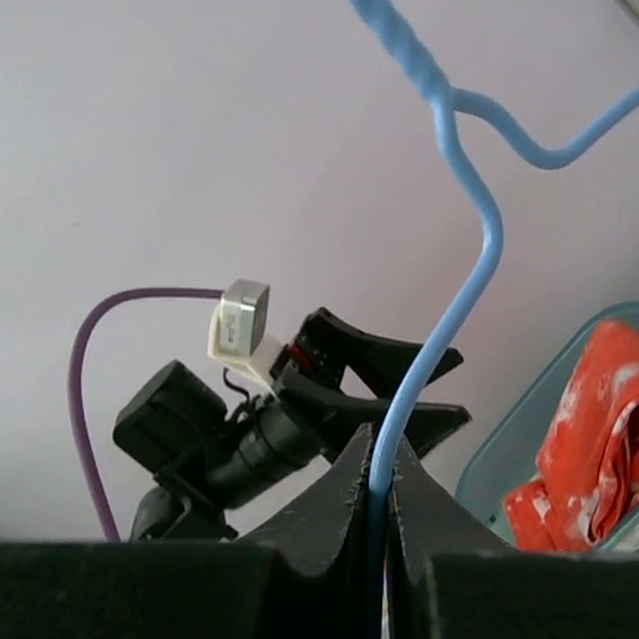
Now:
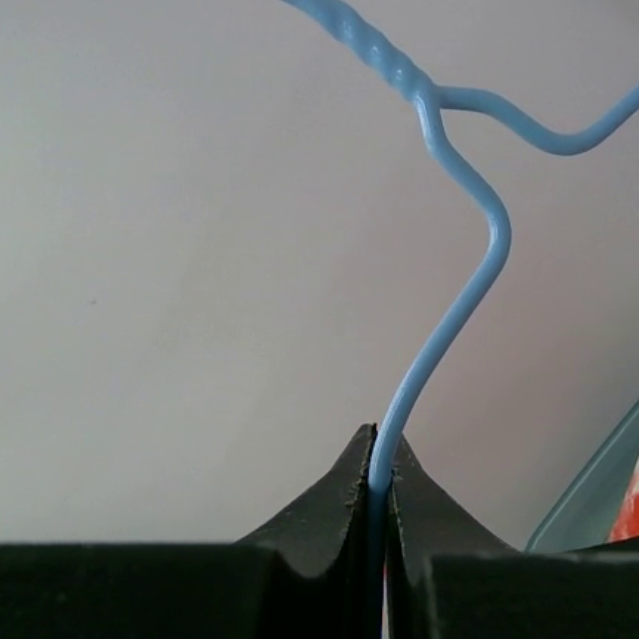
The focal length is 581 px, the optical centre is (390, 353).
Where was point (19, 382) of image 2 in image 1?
[8, 294]
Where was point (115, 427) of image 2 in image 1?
[95, 341]
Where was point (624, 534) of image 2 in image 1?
[547, 458]
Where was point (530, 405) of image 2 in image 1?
[475, 343]
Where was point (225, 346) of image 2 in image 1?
[198, 271]
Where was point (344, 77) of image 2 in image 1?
[316, 28]
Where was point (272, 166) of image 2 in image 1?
[246, 107]
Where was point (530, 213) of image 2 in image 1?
[482, 166]
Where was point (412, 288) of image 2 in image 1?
[371, 229]
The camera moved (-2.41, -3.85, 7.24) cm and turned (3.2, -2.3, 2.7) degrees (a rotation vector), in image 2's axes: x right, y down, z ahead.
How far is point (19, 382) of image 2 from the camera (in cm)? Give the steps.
Same point in image 1: (8, 294)
Lens distortion: too large to triangulate
Estimated depth ~ 56.6 cm
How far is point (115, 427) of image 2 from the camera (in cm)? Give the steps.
Same point in image 1: (95, 341)
Lens distortion: small
Corrected for the turn = (95, 341) rotated by (-3.2, 2.3, -2.7) degrees = (124, 386)
Parallax in y = 386 - 427 = -41 px
Pixels from centre = 386 - 353 = 33 px
Depth = (focal length * move down - pixels from centre * move ahead) / parallax = (581 * (-3.85) - 33 * 7.24) / (-41) = (-2236.85 - 238.92) / (-41) = -2475.77 / (-41) = 60.4 cm
